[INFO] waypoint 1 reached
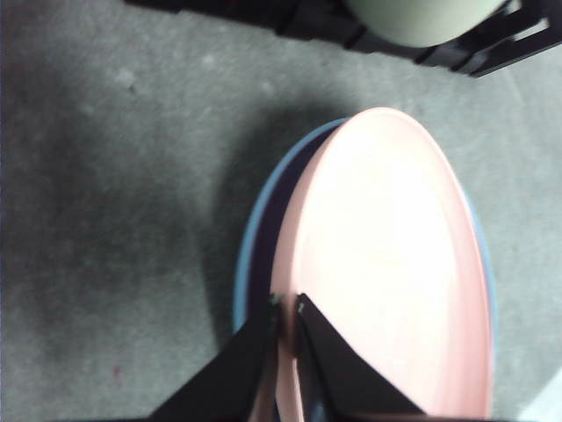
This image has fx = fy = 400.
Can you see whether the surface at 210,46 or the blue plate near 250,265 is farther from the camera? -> The surface at 210,46.
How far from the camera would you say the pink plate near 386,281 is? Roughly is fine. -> Approx. 23 centimetres.
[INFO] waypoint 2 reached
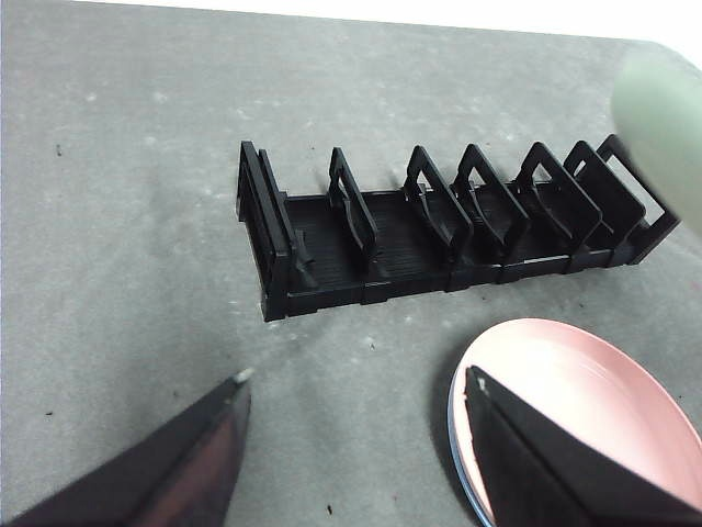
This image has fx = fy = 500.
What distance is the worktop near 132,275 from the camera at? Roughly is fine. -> Approx. 38 centimetres.
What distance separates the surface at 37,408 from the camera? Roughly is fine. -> Approx. 30 centimetres.
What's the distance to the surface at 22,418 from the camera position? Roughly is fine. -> Approx. 30 centimetres.
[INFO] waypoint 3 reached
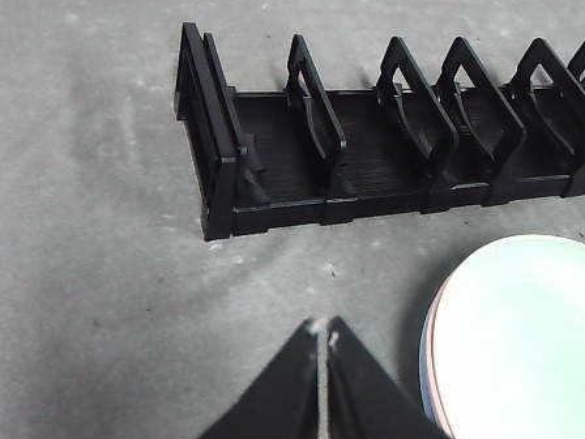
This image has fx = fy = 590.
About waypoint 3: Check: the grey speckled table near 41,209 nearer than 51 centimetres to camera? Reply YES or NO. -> YES.
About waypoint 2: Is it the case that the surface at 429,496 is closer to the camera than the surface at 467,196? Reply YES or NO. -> YES.
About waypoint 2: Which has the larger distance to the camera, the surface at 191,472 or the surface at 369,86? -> The surface at 369,86.
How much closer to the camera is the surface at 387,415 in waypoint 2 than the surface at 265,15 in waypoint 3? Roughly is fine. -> 18 centimetres.
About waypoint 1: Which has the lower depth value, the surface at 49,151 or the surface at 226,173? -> The surface at 49,151.
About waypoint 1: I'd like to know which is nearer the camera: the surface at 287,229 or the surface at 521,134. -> The surface at 287,229.
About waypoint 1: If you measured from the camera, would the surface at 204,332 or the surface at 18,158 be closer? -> The surface at 18,158.
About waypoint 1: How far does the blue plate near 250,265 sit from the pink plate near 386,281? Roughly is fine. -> Approx. 9 centimetres.
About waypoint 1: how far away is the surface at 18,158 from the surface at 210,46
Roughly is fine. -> Approx. 10 centimetres.
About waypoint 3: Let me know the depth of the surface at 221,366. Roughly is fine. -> Approx. 34 centimetres.
